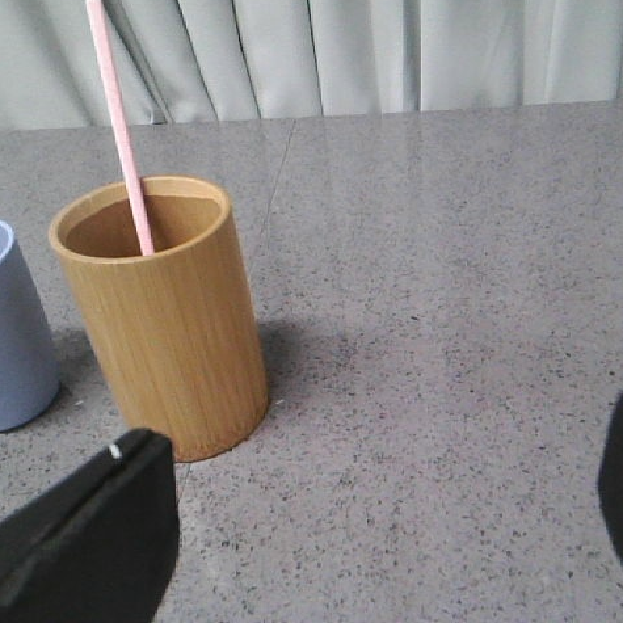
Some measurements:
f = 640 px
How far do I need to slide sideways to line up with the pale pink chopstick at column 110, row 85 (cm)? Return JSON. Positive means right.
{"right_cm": -13.4}
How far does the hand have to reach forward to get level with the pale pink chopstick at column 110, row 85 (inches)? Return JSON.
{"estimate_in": 9.4}
